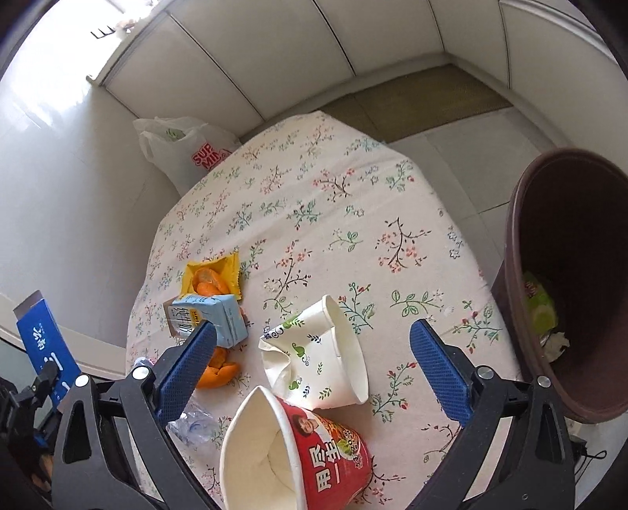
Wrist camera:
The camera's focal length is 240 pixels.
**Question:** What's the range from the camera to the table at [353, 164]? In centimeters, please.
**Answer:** I'd estimate 28.2 cm.

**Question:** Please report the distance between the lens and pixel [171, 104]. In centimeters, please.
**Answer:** Pixel [171, 104] sits about 67.6 cm away.

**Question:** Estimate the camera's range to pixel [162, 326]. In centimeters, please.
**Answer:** Its depth is about 33.8 cm.

